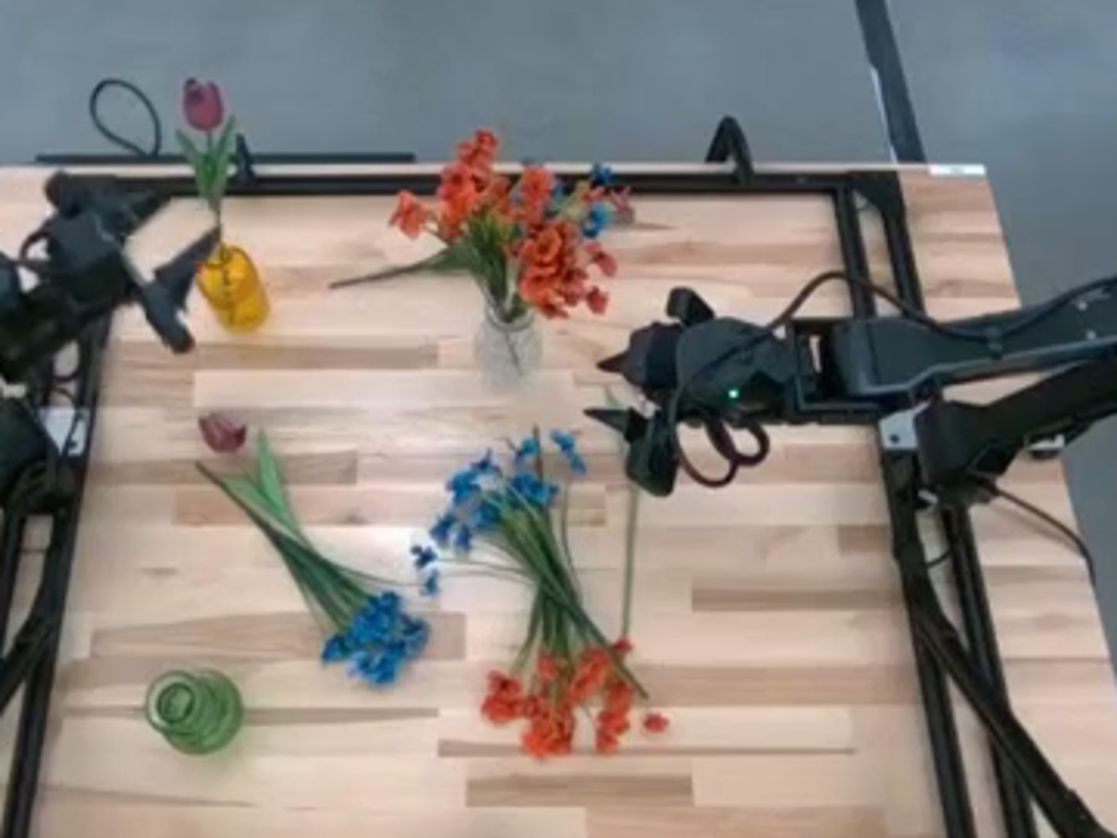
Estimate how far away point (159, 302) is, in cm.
81.5
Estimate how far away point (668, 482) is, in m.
0.834
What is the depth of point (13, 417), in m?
0.928
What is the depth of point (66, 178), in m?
0.841
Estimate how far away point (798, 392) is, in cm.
74.1
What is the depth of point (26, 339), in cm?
80.7
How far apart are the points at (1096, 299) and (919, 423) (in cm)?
27.4
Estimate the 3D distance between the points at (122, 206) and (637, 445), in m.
0.484
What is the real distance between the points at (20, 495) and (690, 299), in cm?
65.0
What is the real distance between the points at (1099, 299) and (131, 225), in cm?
76.5
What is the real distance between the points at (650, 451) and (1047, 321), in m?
0.307
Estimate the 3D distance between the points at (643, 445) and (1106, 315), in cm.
34.5
